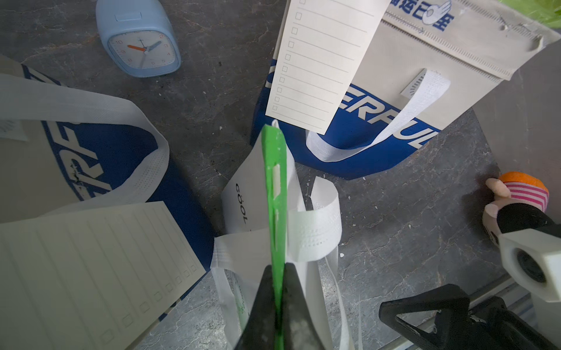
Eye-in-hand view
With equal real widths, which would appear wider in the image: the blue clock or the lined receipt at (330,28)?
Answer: the lined receipt
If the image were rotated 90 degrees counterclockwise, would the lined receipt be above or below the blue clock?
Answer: above
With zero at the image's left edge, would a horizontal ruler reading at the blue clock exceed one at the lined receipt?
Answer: no
